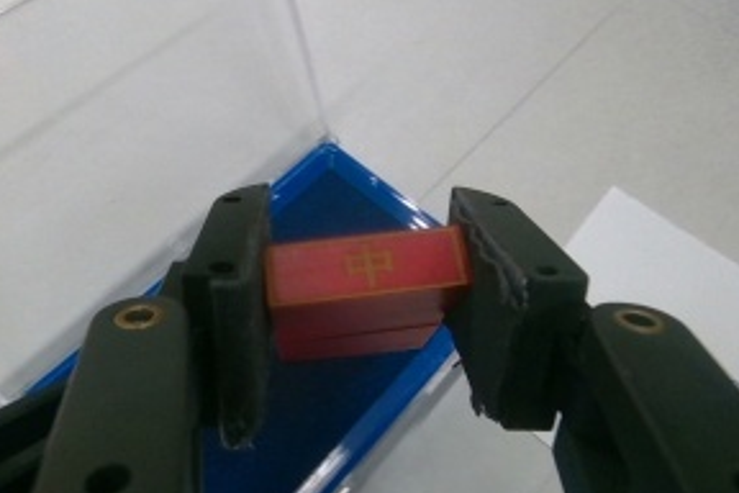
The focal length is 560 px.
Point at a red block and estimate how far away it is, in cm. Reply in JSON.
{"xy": [363, 291], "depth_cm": 9.7}
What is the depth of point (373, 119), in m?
0.23
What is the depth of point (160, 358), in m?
0.07
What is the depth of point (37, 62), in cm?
23.5
